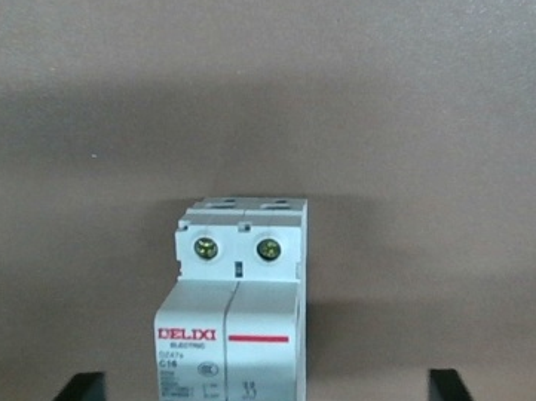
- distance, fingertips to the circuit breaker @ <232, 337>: 3 centimetres
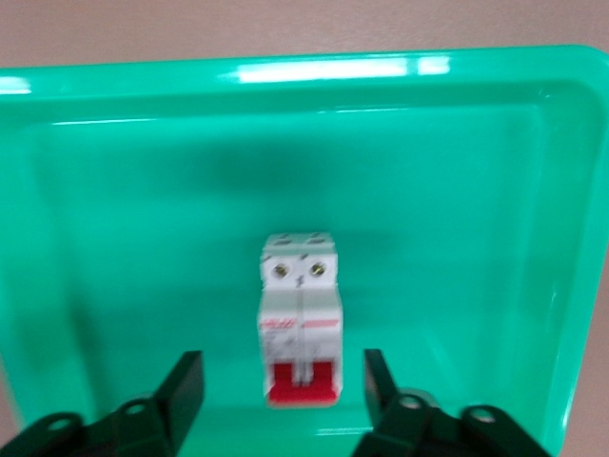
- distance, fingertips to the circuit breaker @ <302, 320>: 2 centimetres
